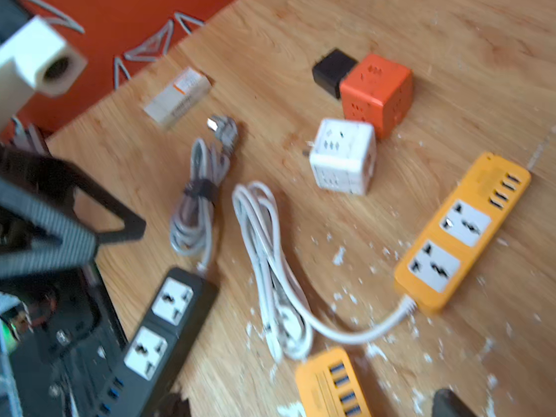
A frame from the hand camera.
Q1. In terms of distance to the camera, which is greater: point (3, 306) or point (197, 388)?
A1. point (3, 306)

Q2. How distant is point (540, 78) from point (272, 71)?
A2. 35.7 cm

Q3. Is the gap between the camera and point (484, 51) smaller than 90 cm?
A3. yes

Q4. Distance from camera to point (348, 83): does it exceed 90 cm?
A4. no

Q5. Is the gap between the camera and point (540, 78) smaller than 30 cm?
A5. no

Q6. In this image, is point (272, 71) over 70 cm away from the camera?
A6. no

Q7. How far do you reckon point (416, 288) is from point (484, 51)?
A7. 32.8 cm

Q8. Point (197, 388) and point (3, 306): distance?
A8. 26.1 cm

